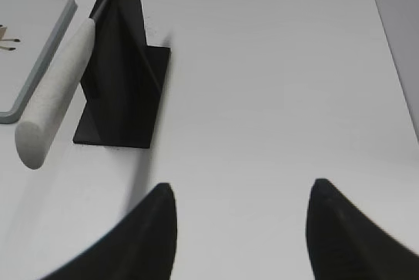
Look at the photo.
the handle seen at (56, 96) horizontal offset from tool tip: left by 12.0 centimeters
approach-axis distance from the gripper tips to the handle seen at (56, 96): 13.9 centimeters
